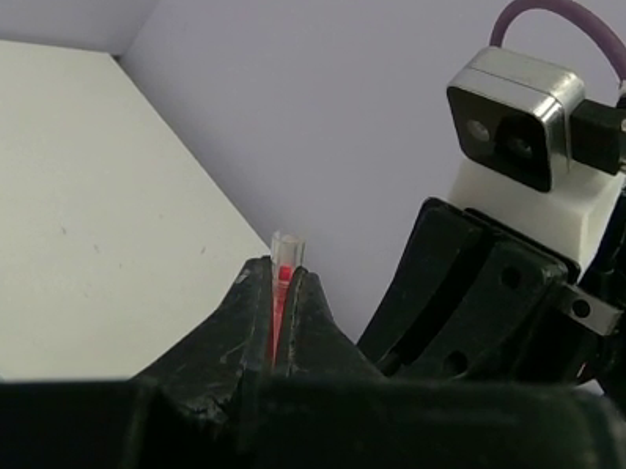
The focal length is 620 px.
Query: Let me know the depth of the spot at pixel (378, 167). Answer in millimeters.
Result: 804 mm
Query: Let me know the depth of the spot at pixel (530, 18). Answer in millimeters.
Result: 688 mm
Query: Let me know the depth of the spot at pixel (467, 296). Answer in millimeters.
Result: 207 mm
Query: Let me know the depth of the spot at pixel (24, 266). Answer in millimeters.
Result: 543 mm
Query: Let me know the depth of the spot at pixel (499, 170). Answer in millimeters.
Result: 221 mm
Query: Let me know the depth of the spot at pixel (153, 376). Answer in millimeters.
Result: 81 mm
